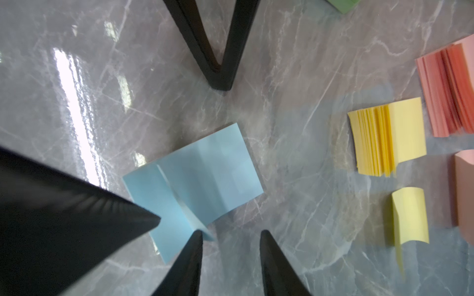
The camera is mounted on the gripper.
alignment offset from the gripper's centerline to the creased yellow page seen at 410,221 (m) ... right 0.175 and down 0.049
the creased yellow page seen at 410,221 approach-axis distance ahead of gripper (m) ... 0.054
